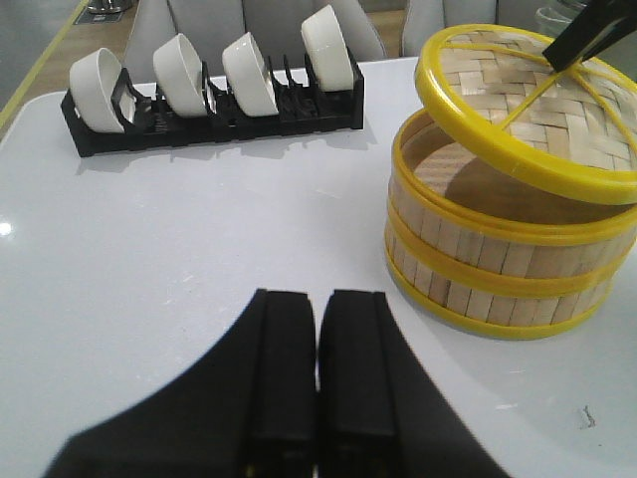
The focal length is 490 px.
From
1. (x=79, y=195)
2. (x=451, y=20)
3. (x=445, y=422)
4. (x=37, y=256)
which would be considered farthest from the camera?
(x=451, y=20)

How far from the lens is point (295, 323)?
0.326 ft

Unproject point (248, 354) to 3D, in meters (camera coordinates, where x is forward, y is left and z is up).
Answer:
(0.086, 0.012, -0.024)

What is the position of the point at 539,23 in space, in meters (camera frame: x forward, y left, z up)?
(0.712, -0.319, 0.280)

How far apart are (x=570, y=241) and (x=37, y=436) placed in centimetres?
43.1

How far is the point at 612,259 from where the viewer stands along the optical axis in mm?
389

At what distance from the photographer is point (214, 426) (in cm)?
6.8

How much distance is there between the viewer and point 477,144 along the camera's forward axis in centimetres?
32.0

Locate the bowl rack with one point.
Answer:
(209, 96)

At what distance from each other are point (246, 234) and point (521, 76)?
32.2cm

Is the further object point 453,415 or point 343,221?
point 343,221

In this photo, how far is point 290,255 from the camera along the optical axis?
525 mm

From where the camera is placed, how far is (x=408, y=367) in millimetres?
87

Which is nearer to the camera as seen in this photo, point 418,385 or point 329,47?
point 418,385

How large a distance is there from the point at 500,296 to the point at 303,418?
362mm

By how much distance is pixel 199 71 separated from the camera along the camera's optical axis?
2.366 ft

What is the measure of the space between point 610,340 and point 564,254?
0.125 metres

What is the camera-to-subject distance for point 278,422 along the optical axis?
7.4 centimetres
